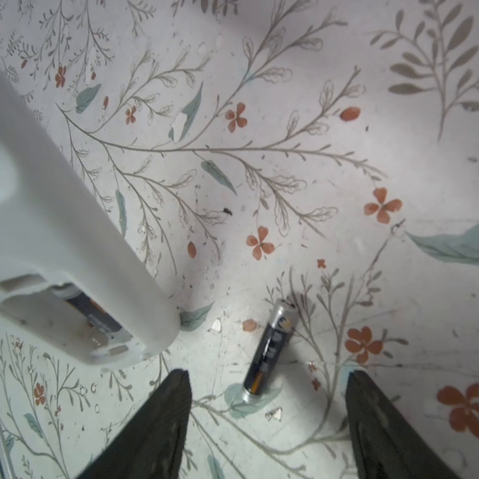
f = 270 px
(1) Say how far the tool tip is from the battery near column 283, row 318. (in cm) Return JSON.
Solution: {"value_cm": 2.7}
